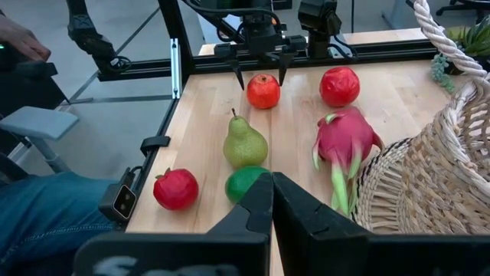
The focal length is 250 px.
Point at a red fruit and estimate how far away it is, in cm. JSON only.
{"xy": [339, 83], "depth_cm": 49.0}
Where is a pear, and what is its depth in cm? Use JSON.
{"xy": [246, 148], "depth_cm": 40.3}
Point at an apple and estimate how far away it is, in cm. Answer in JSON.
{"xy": [262, 87], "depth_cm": 51.6}
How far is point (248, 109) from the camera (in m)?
0.56
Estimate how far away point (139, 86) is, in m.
2.21
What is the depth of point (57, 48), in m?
3.05
